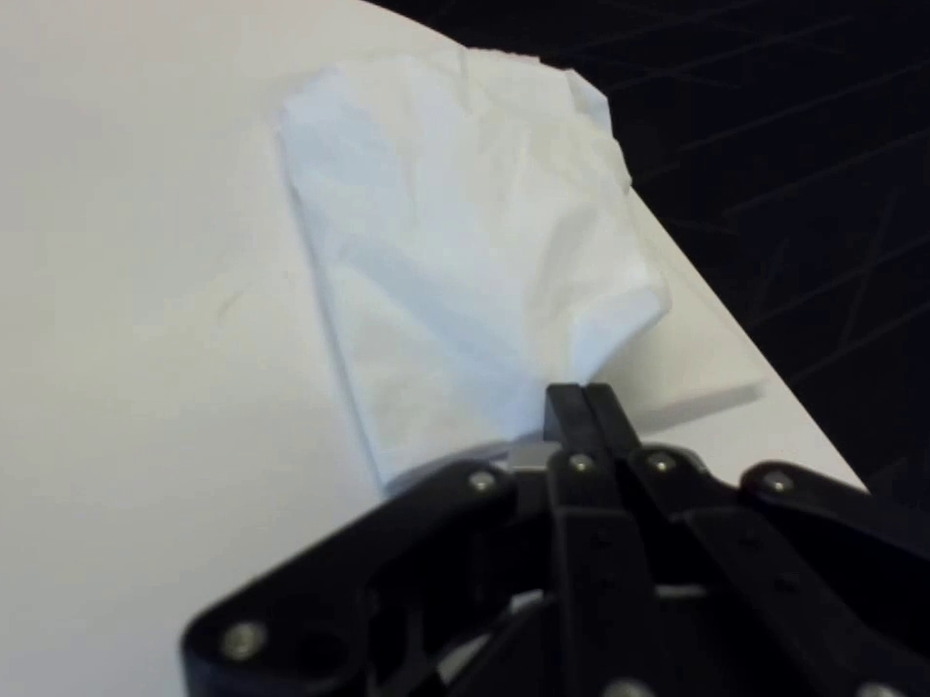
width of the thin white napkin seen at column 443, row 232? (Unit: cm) 8.8 centimetres
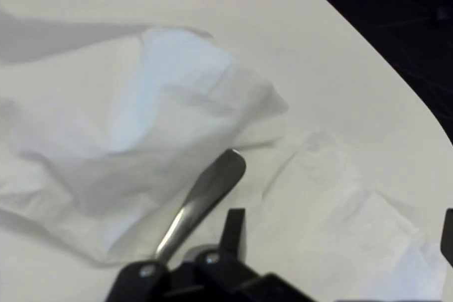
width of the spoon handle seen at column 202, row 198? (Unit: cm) 1.5 centimetres
